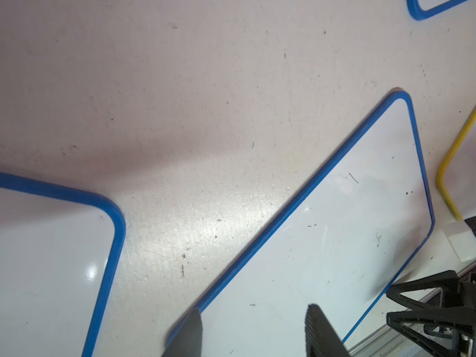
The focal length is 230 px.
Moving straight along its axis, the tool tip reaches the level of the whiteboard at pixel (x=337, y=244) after twelve centimetres.
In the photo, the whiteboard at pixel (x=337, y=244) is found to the right of the gripper.
